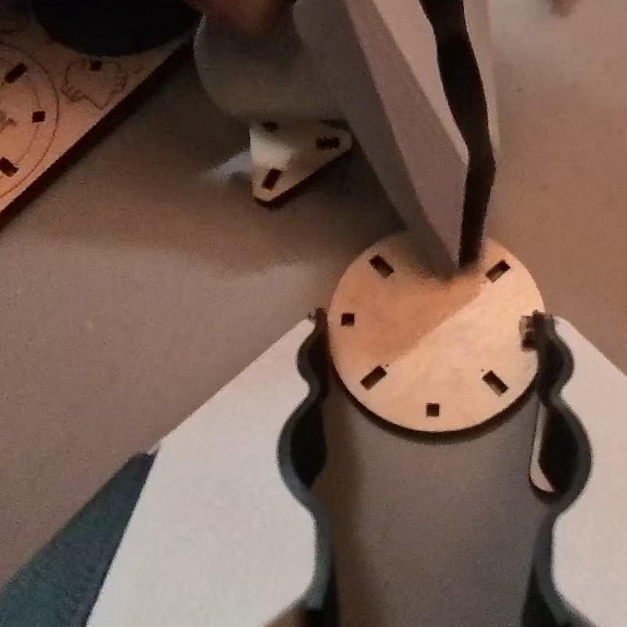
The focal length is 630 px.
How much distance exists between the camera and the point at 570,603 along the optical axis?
0.06 m

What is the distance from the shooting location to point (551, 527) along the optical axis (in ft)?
0.24

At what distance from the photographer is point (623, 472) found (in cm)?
8.0

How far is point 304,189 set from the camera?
0.570ft

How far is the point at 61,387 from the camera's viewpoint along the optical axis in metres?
0.17

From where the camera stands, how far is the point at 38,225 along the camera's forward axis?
18.4cm
